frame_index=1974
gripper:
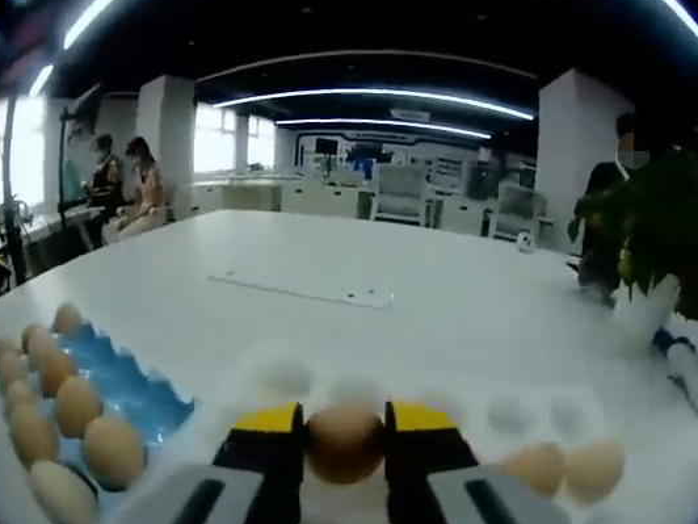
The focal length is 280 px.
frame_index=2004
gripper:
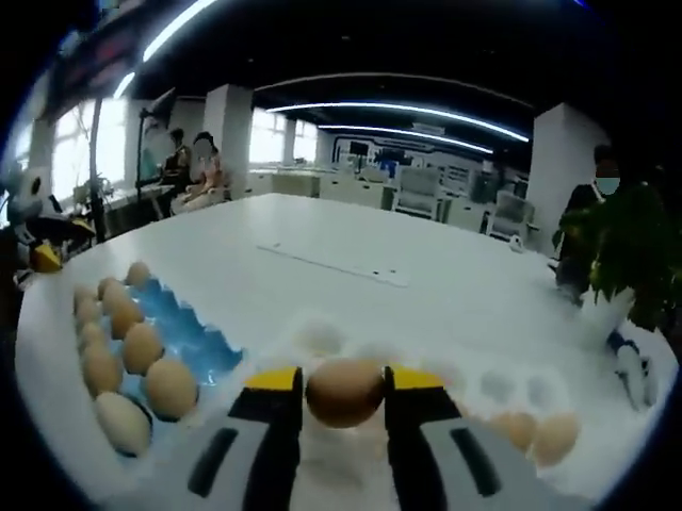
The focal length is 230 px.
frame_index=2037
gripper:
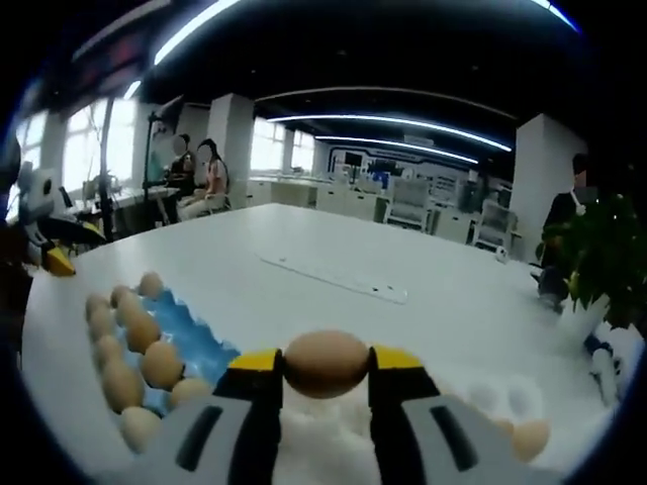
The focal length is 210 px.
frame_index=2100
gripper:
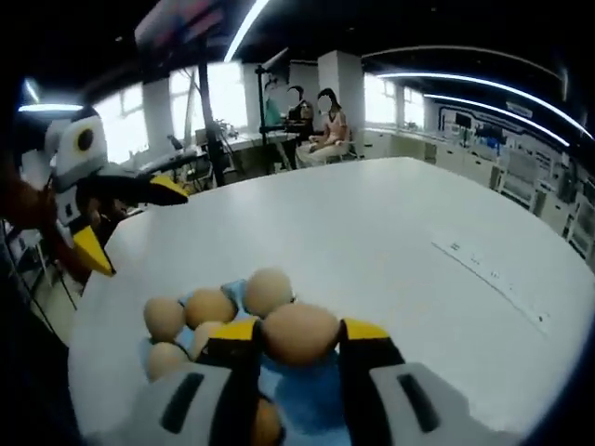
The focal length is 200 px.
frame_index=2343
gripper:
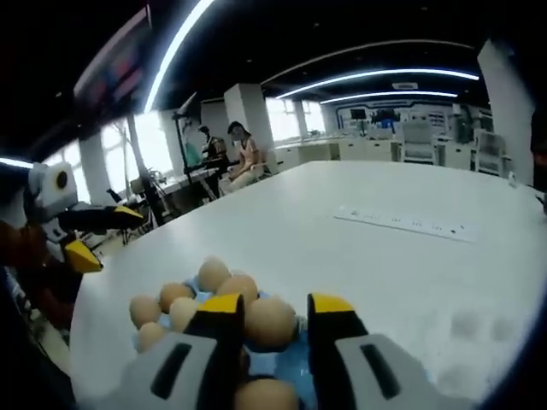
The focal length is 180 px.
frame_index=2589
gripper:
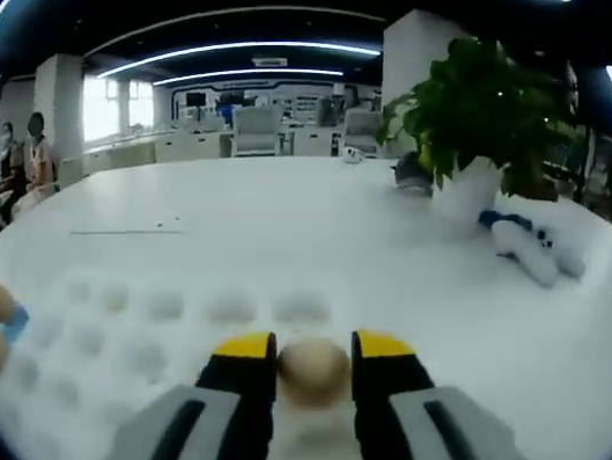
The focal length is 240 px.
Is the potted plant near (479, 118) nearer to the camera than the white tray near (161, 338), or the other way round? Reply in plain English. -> the white tray
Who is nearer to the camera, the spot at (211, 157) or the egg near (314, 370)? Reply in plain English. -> The egg near (314, 370) is closer.
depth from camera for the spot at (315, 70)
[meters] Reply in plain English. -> It's roughly 5.29 m from the lens.
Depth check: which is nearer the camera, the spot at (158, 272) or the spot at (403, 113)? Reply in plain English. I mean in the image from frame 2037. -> The spot at (158, 272), by the look of it.
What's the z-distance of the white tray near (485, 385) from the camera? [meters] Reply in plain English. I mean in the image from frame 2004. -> Somewhere near 0.17 m.
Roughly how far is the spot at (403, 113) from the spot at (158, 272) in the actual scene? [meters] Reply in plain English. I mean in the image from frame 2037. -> Approximately 5.02 m.
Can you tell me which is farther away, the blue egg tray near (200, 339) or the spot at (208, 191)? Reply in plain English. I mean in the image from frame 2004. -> The spot at (208, 191) is deeper.
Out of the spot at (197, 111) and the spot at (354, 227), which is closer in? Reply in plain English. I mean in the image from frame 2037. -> The nearer one is the spot at (354, 227).
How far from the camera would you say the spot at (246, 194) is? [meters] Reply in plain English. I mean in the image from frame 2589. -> Maybe 0.48 m.
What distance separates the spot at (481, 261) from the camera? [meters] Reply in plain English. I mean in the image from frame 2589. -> It's about 0.27 m away.
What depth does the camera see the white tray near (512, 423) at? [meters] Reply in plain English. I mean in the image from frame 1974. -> 0.17 m, roughly.
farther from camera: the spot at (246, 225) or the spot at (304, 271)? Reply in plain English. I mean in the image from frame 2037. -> I think the spot at (246, 225).
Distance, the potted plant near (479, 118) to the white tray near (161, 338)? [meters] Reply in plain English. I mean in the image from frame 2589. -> It comes to 0.44 m.
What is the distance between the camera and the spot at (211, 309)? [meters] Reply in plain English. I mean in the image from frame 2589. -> Roughly 0.20 m.
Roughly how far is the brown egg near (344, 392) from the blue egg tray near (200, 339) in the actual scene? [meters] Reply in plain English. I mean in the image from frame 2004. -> I get 0.15 m.
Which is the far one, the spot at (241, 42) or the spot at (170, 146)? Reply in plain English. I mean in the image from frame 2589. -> The farther one is the spot at (241, 42).
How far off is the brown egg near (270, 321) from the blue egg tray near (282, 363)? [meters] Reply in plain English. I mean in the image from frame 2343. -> I get 0.04 m.
